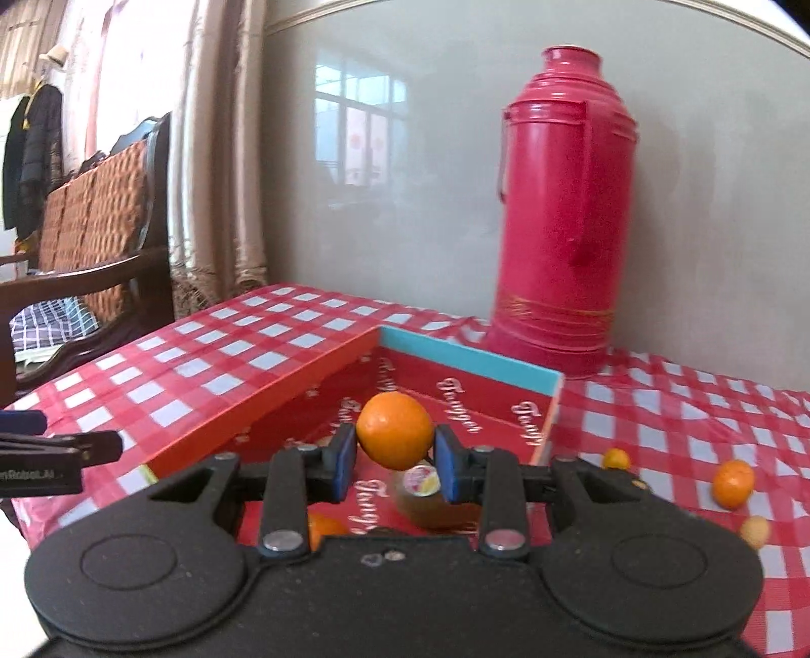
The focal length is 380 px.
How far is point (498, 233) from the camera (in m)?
0.50
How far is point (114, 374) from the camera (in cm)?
33.7
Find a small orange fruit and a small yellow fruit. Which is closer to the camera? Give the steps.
Small orange fruit: pixel (395, 428), depth: about 12.8 cm
Small yellow fruit: pixel (614, 458), depth: about 23.5 cm
Comparison: 12.8 < 23.5
Answer: small orange fruit
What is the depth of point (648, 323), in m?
0.44
